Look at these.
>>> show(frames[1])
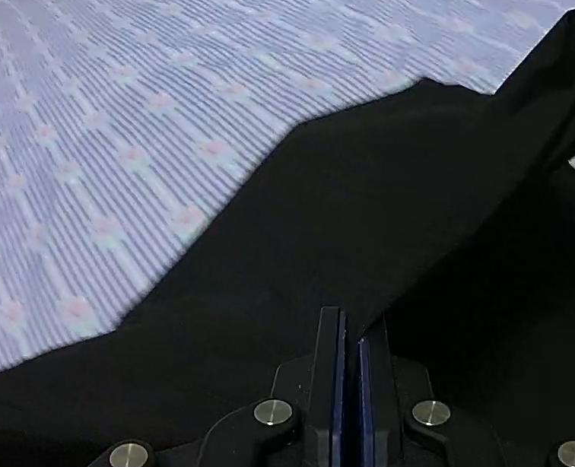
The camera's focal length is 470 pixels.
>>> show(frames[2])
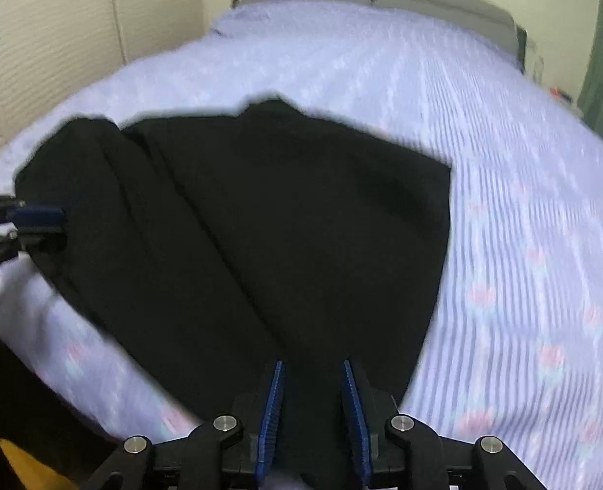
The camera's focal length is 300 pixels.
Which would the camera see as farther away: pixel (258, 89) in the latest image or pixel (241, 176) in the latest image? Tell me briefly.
Looks like pixel (258, 89) in the latest image.

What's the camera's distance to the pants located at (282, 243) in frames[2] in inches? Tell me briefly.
I'd say 6.9 inches.

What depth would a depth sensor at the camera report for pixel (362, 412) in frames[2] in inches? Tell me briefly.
Its depth is about 3.0 inches.

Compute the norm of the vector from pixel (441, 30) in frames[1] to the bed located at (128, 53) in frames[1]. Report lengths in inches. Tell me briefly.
That's roughly 12.9 inches.

